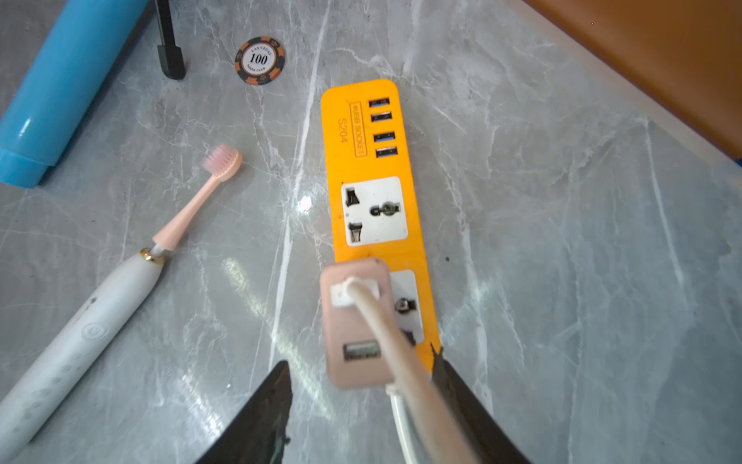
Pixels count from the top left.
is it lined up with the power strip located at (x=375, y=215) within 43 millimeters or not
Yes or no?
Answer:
Yes
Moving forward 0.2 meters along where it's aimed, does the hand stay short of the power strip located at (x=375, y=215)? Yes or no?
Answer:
No
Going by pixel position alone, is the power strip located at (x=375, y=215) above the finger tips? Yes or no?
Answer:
Yes
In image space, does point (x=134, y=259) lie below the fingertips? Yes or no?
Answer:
No
